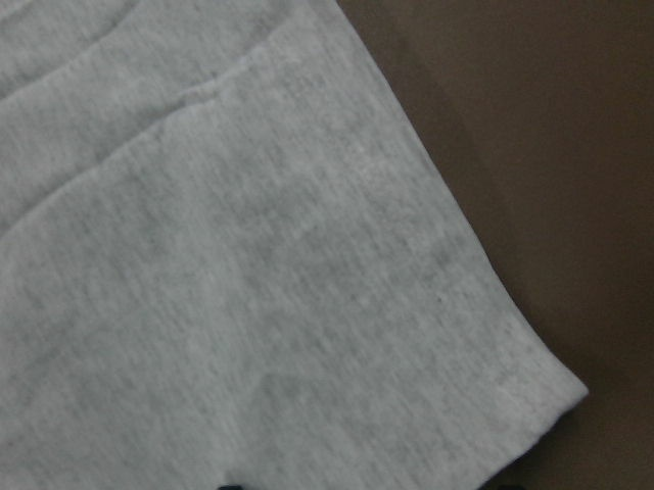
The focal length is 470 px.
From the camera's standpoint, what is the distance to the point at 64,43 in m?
0.16

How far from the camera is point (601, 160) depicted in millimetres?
150

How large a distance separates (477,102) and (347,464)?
12.0 cm

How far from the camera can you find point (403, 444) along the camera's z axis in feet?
0.46

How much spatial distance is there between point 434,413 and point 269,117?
0.347ft

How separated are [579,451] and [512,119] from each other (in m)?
0.10

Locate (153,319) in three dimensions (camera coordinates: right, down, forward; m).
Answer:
(-0.055, 0.024, 0.149)

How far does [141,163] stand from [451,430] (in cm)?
12.8

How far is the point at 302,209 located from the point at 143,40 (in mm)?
79

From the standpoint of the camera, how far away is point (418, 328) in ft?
0.47

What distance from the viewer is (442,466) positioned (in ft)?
0.46

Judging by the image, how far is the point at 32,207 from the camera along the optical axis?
155 millimetres

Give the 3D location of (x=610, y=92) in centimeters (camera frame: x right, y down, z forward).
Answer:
(9.1, -4.9, 15.2)

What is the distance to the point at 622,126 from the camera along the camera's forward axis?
0.493 feet

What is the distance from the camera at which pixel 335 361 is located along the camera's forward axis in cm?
14.4

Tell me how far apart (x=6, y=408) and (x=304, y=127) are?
130 millimetres

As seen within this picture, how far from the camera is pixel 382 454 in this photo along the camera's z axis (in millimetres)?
140

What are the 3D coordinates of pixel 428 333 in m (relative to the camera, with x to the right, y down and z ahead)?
(0.031, 0.027, 0.144)
